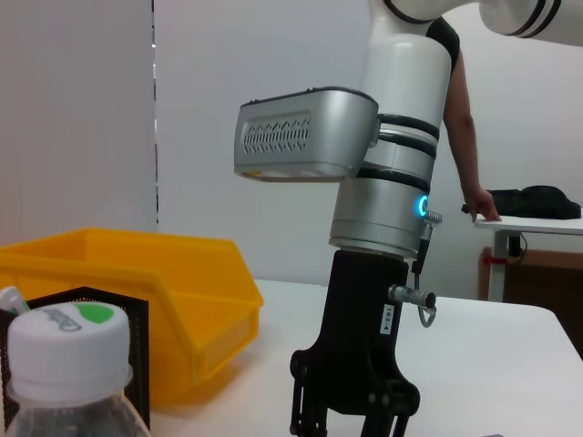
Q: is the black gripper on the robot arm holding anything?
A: its fingertips are out of frame, so i can't tell if it's holding anything.
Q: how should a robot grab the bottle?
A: gently around the body, keeping it upright
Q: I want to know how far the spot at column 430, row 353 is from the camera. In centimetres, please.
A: 59.5 centimetres
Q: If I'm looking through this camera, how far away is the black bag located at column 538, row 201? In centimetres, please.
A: 208.7 centimetres
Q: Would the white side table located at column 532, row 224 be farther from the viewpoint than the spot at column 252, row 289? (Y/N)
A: Y
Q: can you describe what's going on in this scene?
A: a white and silver robot arm with a black gripper reaches down over a white table. a yellow plastic bin and a bottle with a white cap are on the left. in the background, someone stands with a hand resting on another white surface.
